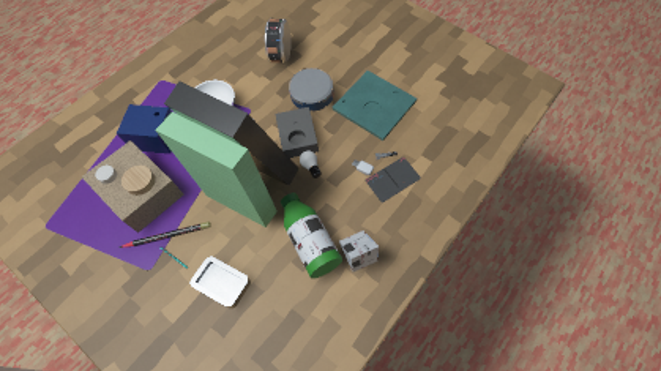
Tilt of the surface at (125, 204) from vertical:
89°
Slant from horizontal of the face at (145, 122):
1°
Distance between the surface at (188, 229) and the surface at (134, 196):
4 in
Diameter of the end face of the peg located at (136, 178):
2 in
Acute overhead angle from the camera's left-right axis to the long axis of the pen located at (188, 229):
13°
